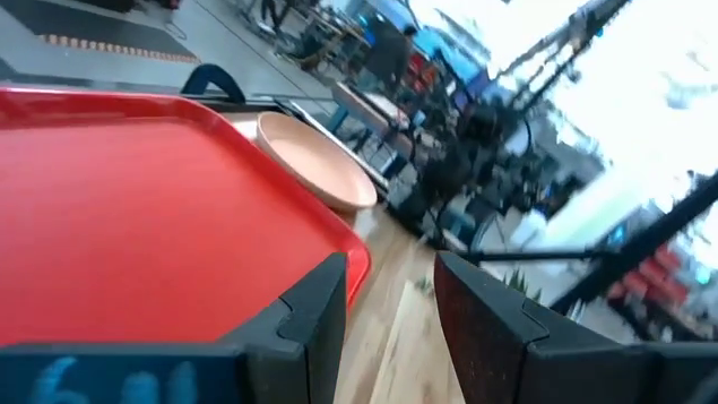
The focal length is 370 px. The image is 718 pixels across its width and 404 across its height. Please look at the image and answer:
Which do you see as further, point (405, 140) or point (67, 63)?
point (67, 63)

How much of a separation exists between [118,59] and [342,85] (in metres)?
1.619

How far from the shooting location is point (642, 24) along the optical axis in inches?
150.93

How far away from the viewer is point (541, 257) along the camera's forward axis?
722 mm

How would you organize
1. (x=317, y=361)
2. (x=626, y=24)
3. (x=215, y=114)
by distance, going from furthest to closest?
(x=626, y=24), (x=215, y=114), (x=317, y=361)

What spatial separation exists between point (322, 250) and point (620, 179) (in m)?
4.809

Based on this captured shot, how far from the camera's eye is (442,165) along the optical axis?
0.612 metres

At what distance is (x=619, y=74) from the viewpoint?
13.098 ft

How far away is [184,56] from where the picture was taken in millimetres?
3112

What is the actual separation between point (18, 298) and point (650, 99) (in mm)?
5163

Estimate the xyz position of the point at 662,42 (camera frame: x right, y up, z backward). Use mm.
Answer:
(3192, 1679, -3805)

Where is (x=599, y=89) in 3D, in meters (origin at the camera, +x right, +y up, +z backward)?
(2.725, 1.266, -4.091)

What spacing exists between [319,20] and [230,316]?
5.573m

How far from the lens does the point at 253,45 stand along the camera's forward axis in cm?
465.5

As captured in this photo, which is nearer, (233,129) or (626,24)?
(233,129)

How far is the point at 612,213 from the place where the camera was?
166.52 inches

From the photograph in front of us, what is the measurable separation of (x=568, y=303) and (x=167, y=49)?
3380mm

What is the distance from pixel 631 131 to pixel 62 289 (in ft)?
16.717

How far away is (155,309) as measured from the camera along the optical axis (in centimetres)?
26.6

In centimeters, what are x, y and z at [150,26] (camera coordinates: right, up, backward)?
(-180.0, 151.7, -316.8)

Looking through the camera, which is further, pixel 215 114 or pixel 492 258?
pixel 492 258

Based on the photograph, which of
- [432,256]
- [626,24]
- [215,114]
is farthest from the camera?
[626,24]

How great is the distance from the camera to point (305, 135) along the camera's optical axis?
2.469 feet
